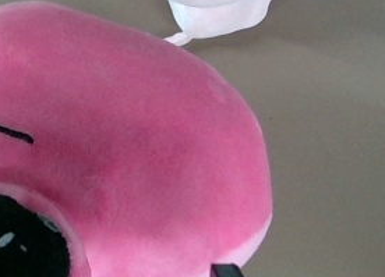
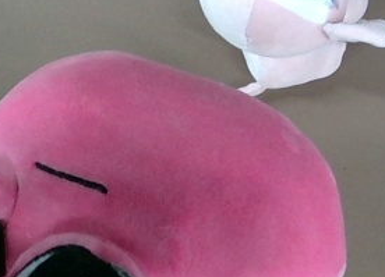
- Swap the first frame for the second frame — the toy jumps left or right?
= right
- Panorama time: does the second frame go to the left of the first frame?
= yes
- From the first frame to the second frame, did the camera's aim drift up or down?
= up
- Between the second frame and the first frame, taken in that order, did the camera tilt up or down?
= down
